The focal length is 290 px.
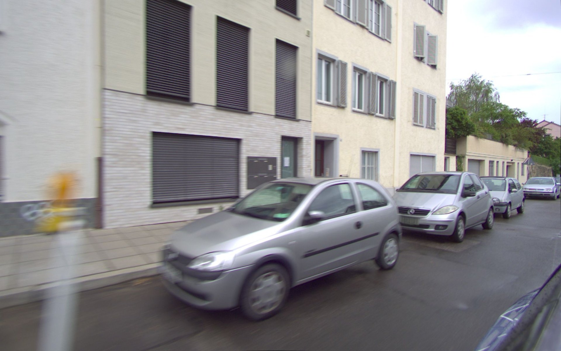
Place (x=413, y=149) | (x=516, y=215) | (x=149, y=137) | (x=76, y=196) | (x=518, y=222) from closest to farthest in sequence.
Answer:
(x=76, y=196) < (x=149, y=137) < (x=518, y=222) < (x=516, y=215) < (x=413, y=149)

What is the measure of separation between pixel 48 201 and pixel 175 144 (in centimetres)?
272

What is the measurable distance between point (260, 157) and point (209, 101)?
6.96ft

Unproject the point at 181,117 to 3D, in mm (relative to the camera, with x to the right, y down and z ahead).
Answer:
(-2327, -1295, 7091)

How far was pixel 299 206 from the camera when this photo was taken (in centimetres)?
488

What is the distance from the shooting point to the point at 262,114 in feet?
28.3

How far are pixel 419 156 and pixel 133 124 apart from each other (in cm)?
1494

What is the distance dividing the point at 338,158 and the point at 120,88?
25.7 ft

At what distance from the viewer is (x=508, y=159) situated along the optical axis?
93.9ft

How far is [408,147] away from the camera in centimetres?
1517

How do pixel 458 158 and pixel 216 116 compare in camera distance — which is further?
pixel 458 158

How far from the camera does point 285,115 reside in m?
9.17

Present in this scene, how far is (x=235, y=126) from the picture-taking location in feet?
26.5

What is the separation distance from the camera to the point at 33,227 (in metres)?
5.50

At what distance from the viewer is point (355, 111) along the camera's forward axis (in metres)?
12.1

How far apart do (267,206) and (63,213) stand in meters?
4.22

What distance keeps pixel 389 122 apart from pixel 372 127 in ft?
5.18

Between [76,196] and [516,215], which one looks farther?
[516,215]

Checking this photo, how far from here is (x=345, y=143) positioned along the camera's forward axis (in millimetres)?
11683

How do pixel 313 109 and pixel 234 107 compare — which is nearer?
pixel 234 107

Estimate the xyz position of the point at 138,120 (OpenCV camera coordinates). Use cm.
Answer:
(-308, -112, 648)

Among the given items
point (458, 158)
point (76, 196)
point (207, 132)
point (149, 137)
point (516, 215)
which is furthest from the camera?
point (458, 158)

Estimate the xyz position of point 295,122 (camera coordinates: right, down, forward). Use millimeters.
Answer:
(631, -1577, 9562)
